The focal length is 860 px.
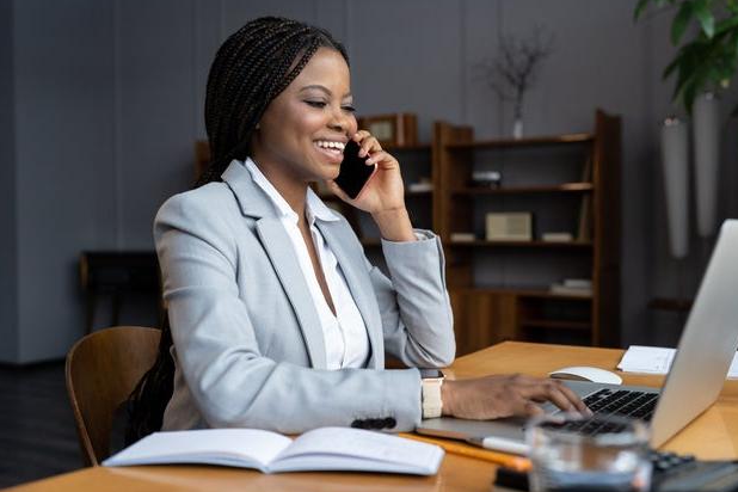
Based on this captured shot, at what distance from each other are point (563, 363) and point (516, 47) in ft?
13.6

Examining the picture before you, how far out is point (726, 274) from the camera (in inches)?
41.5

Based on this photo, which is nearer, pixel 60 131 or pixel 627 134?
pixel 627 134

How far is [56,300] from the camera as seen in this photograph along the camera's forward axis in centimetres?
715

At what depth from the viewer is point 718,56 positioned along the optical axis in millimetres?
3686

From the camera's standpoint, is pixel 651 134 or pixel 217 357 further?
pixel 651 134

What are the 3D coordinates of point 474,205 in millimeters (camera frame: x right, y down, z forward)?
(727, -275, 5895)

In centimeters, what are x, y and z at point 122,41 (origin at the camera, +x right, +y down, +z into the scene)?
(-216, -179, 756)

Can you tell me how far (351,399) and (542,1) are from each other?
4889 mm

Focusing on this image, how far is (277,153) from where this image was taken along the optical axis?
1683mm

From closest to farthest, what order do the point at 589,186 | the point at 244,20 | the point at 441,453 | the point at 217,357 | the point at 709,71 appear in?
the point at 441,453
the point at 217,357
the point at 709,71
the point at 589,186
the point at 244,20

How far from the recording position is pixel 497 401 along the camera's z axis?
4.09 feet

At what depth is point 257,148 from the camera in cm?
171

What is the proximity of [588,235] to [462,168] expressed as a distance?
3.36 ft

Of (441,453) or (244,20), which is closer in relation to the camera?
(441,453)

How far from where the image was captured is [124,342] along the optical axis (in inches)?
68.3

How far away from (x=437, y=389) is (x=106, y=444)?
687mm

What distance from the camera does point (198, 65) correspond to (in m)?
7.18

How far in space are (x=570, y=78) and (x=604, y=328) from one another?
5.33 ft

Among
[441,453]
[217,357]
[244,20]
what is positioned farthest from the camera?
[244,20]

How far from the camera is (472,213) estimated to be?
5.88m

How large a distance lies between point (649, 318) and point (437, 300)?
3.90 metres

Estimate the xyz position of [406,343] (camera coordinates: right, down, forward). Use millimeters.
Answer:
(81, 208, 1840)
